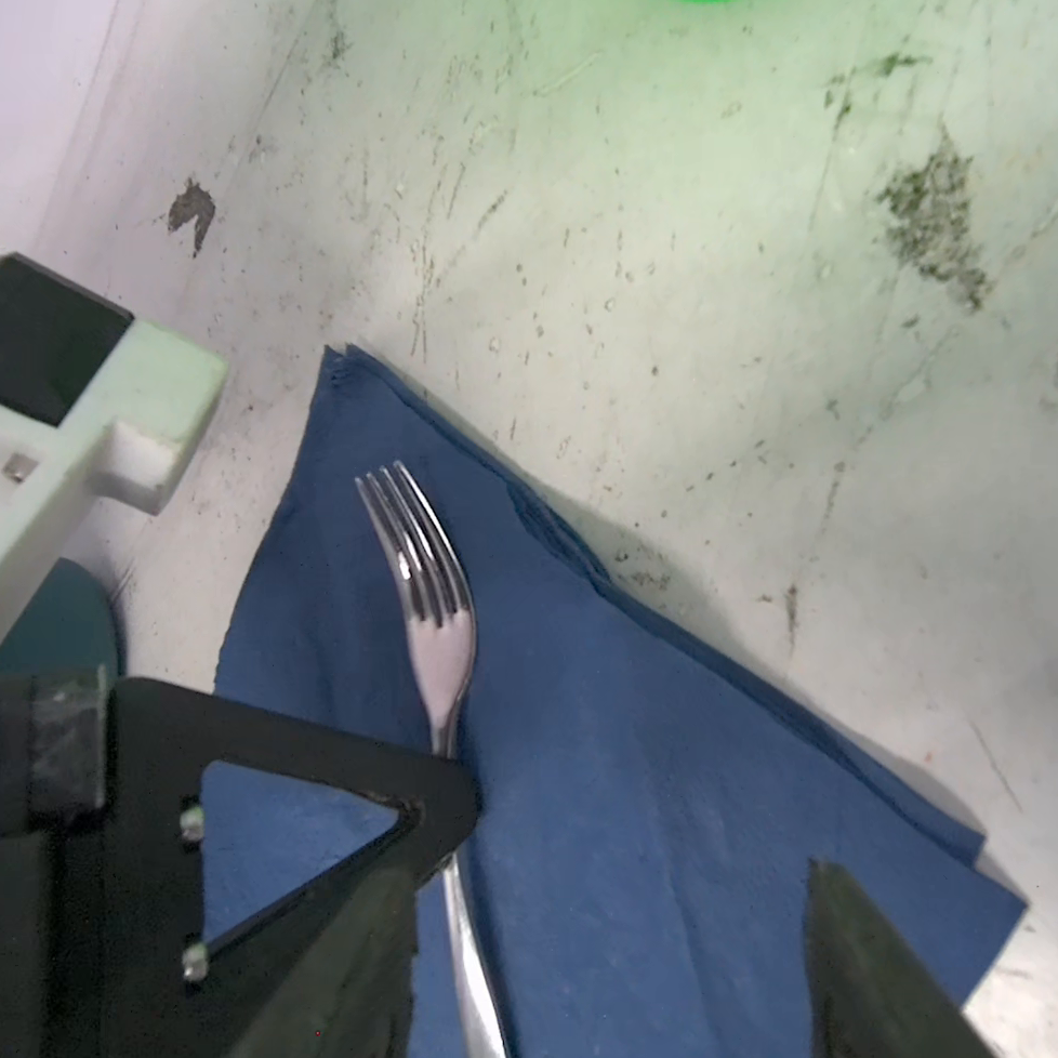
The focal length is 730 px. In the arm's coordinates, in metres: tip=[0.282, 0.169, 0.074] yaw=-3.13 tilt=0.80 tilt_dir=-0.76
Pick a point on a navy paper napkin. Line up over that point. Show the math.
Navy paper napkin: at (671, 790)
Spot straight below the gripper: (754, 788)
Offset right in the image ≈ -0.017 m
Offset up in the image ≈ -0.004 m
Image right, in the arm's axes = (cos(yaw), sin(yaw)) = (cos(-3.13), sin(-3.13)) = (-1.000, -0.012)
Image up, in the arm's axes = (-sin(yaw), cos(yaw)) = (0.012, -1.000)
Move = offset right * image right + offset up * image up = -0.017 * (-1.000, -0.012) + (-0.004) * (0.012, -1.000) = (0.017, 0.004) m
Target = tip + move = (0.282, 0.169) + (0.017, 0.004) = (0.299, 0.173) m
Length of the move = sqrt(0.017^2 + 0.004^2) = 0.017 m
Lined up before the move (within 0.02 m)? 0.017 < 0.02, so yes
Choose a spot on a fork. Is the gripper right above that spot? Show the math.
Fork: at (426, 569)
Spot straight below the gripper: (754, 788)
Offset right in the image ≈ -0.089 m
Offset up in the image ≈ 0.036 m
Image right, in the arm's axes = (cos(yaw), sin(yaw)) = (cos(-3.13), sin(-3.13)) = (-1.000, -0.012)
Image up, in the arm's axes = (-sin(yaw), cos(yaw)) = (0.012, -1.000)
Move = offset right * image right + offset up * image up = -0.089 * (-1.000, -0.012) + 0.036 * (0.012, -1.000) = (0.089, -0.035) m
Target = tip + move = (0.282, 0.169) + (0.089, -0.035) = (0.371, 0.134) m
Length of the move = sqrt(0.089^2 + (-0.035)^2) = 0.096 m
Lined up (within 0.02 m)? 0.096 >= 0.02, so no
